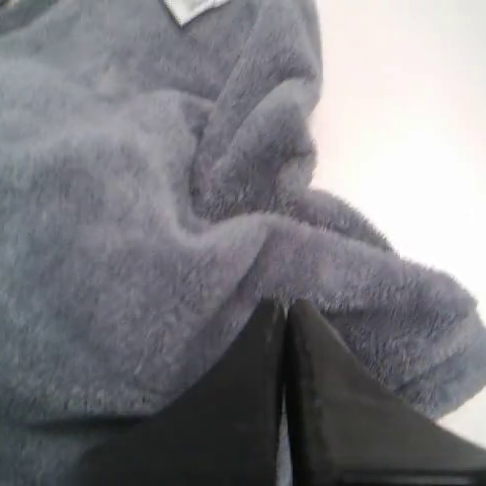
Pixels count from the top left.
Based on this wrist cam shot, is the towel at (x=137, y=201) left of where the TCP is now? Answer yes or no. yes
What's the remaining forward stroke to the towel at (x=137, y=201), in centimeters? 6.4 cm
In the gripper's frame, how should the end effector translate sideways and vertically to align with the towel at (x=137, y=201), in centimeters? left: 5.0 cm; up: 2.0 cm
